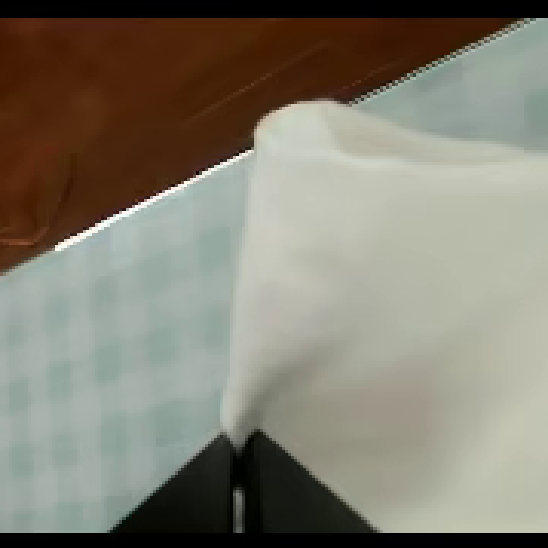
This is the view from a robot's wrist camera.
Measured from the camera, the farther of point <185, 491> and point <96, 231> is point <96, 231>.
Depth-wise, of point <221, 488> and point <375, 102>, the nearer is point <221, 488>.
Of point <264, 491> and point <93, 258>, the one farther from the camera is point <93, 258>.
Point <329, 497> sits 144 mm from the camera.
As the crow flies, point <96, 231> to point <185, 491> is 672 mm.
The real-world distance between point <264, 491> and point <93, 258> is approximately 664 mm.
